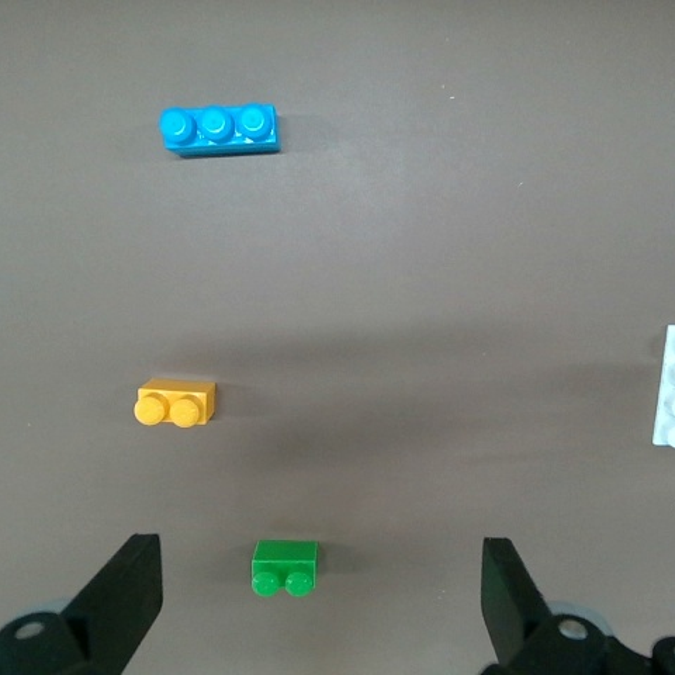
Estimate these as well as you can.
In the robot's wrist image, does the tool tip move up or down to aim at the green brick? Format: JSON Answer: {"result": "down"}
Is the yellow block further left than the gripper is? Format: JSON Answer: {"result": true}
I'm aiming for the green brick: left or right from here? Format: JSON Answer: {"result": "left"}
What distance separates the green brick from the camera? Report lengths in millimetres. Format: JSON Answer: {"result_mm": 534}
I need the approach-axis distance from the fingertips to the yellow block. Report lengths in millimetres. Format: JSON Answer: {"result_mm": 320}
